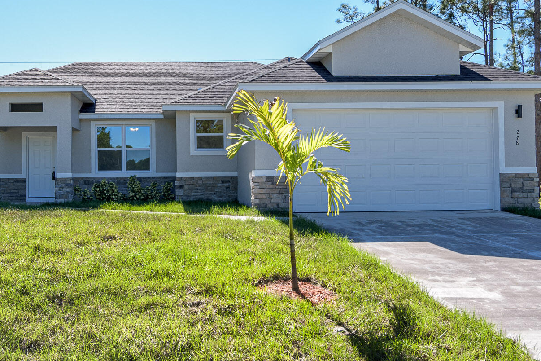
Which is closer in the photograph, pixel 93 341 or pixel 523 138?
pixel 93 341

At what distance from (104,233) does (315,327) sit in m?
4.59

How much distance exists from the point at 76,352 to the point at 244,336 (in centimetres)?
131

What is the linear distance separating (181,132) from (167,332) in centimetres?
1103

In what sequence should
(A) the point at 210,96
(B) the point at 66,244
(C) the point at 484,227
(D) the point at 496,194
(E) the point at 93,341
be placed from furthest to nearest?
(A) the point at 210,96
(D) the point at 496,194
(C) the point at 484,227
(B) the point at 66,244
(E) the point at 93,341

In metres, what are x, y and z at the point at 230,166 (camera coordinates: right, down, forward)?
(-1.33, -0.47, 14.60)

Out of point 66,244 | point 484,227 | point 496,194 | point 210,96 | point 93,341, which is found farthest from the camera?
point 210,96

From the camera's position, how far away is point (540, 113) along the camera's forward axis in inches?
825

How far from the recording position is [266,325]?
156 inches

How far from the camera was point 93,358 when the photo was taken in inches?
128

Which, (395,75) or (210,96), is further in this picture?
(210,96)

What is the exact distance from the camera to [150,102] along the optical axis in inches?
611

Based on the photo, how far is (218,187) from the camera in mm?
14484

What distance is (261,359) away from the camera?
135 inches

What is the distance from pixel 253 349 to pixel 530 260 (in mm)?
4850

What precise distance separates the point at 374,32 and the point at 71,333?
34.1 feet

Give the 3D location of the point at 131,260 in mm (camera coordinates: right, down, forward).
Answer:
(-1780, 1013, 5628)

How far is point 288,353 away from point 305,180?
7609 millimetres

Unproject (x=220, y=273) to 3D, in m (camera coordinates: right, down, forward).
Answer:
(-0.60, 1.06, 5.23)

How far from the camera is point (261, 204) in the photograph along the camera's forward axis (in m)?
10.8

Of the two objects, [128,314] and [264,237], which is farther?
[264,237]

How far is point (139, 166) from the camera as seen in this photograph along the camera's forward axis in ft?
49.3

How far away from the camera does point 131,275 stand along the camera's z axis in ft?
16.7
